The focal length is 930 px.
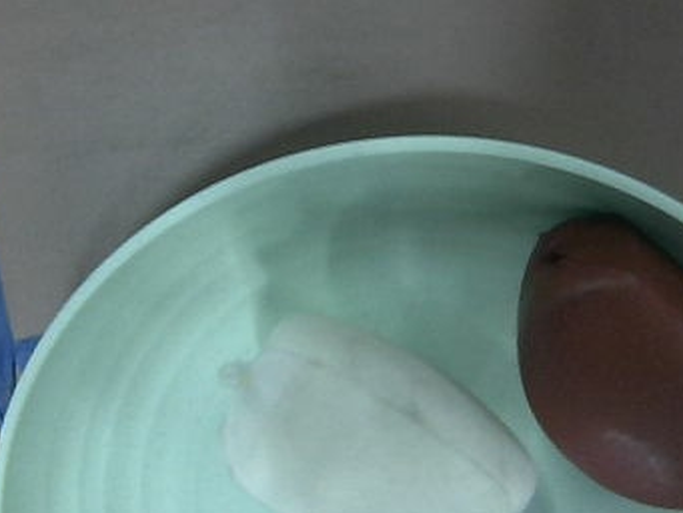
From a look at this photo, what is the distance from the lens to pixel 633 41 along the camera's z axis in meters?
0.200

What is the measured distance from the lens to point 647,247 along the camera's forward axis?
0.613 feet

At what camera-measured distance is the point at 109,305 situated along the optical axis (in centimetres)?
20.3

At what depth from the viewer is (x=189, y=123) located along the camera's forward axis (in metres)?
0.213

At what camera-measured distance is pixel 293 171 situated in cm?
18.6

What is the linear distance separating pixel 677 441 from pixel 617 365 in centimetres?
2.0

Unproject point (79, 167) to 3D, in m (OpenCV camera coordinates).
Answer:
(-0.060, -0.021, 0.218)

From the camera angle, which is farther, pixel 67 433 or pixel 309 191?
pixel 67 433

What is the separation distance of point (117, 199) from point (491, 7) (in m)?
0.096

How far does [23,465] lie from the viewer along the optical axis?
213 millimetres

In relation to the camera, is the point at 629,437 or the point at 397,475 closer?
the point at 629,437

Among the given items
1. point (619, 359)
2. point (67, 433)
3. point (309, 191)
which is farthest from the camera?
point (67, 433)

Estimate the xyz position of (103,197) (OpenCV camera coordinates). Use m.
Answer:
(-0.055, -0.014, 0.219)

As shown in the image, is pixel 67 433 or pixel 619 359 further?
pixel 67 433

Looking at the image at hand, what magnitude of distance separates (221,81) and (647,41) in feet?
0.312

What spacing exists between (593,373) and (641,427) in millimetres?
15

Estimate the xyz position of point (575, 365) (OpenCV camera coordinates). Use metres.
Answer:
(0.046, 0.021, 0.179)

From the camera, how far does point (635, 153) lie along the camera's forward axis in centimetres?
20.7

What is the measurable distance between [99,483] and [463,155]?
0.121m

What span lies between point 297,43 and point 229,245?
47 mm

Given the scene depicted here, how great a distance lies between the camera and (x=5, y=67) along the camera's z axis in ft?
0.698

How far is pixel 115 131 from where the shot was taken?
0.215 m

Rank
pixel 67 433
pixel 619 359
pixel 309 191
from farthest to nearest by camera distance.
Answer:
1. pixel 67 433
2. pixel 309 191
3. pixel 619 359
